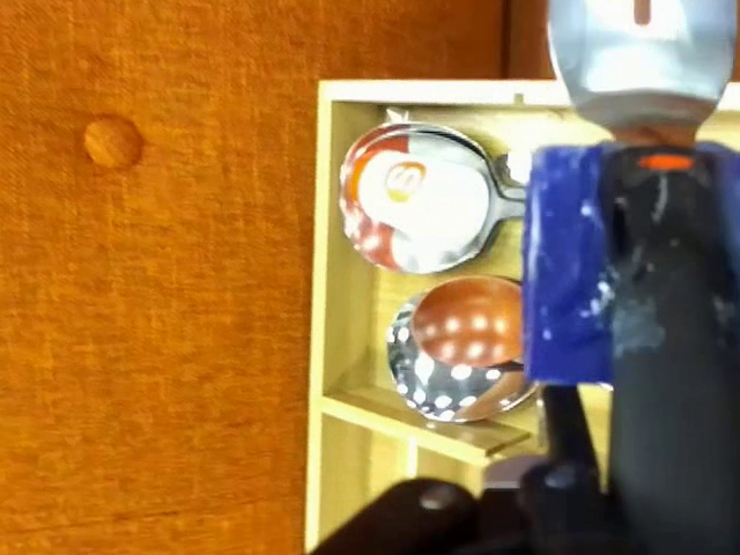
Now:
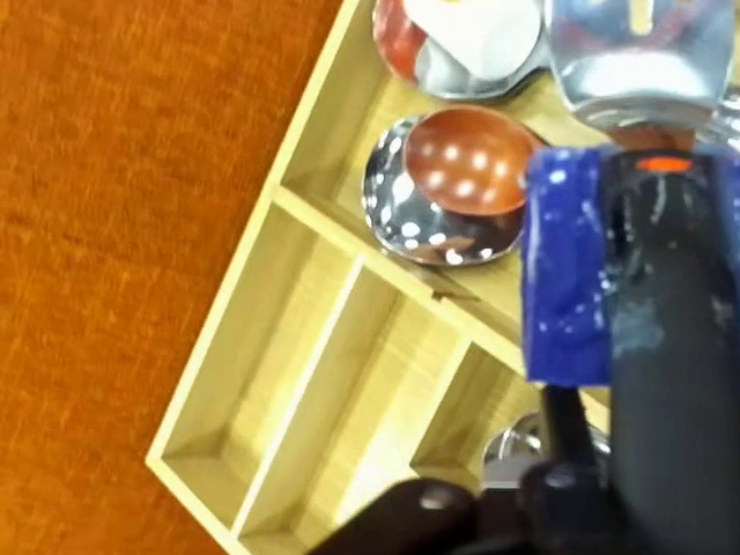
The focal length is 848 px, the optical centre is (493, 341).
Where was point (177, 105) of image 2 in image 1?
[213, 369]
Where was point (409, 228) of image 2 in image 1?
[442, 401]
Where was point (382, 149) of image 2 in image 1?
[394, 342]
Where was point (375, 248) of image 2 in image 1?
[421, 426]
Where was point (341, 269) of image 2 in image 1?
[401, 456]
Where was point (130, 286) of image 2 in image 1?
[232, 530]
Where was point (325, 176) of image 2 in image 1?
[357, 369]
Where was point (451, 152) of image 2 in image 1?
[452, 323]
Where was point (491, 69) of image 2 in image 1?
[458, 242]
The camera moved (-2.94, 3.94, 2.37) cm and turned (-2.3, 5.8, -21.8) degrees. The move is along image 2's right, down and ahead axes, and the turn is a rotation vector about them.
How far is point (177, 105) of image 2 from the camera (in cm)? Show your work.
Match in image 1: (213, 369)
Lens distortion: small
Corrected for the turn = (213, 369) rotated by (2.3, -5.8, 21.8) degrees = (132, 209)
Parallax in y = 209 - 105 = 104 px
Pixels from centre = 209 - 341 = -132 px
Depth = (focal length * move down - pixels from centre * move ahead) / parallax = (848 * 3.94 - (-132) * 2.37) / 104 = (3341.12 - (-312.84)) / 104 = 3653.96 / 104 = 35.1 cm
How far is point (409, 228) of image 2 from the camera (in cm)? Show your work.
Match in image 1: (442, 401)
Lens distortion: small
Corrected for the turn = (442, 401) rotated by (2.3, -5.8, 21.8) degrees = (345, 328)
Parallax in y = 328 - 228 = 100 px
Pixels from centre = 328 - 341 = -13 px
Depth = (focal length * move down - pixels from centre * move ahead) / parallax = (848 * 3.94 - (-13) * 2.37) / 100 = (3341.12 - (-30.81)) / 100 = 3371.93 / 100 = 33.7 cm
